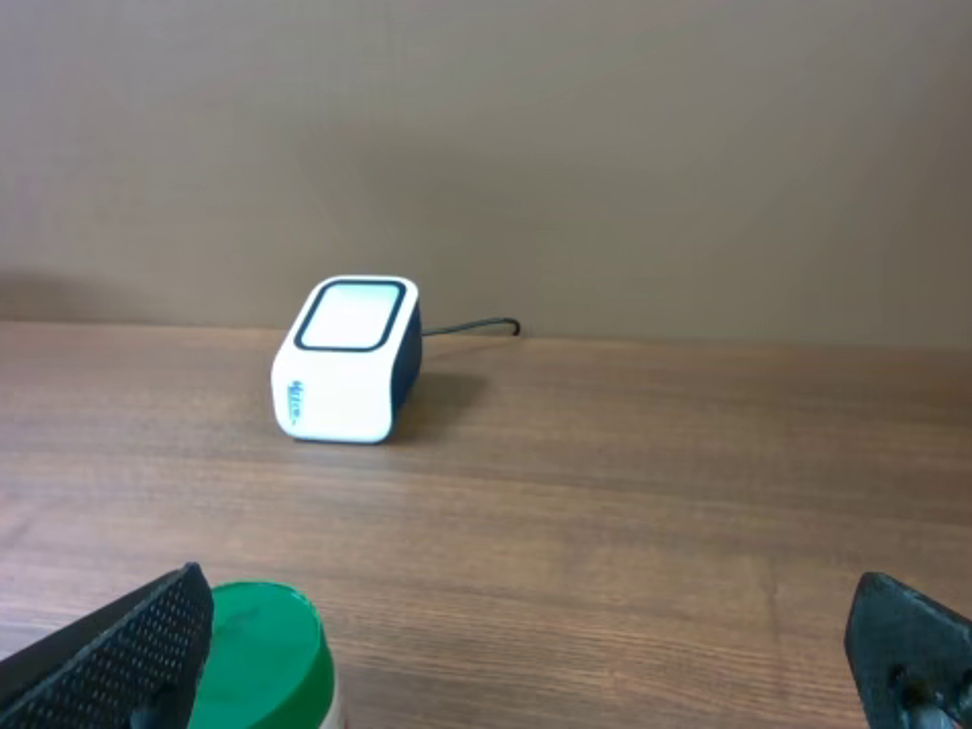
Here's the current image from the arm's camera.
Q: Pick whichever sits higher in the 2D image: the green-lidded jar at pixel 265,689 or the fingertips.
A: The fingertips are higher in the 2D image.
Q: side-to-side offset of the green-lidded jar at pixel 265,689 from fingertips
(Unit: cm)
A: With respect to the gripper tips, the lateral displacement of the green-lidded jar at pixel 265,689 is 8.2 centimetres to the left.
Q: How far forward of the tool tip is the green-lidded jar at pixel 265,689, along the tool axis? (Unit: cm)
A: The axial distance from the jaws to the green-lidded jar at pixel 265,689 is 7.0 centimetres.
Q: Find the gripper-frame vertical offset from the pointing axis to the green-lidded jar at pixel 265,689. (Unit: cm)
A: The up/down offset of the green-lidded jar at pixel 265,689 from the tool axis, in the end effector's frame, is 10.5 centimetres down.
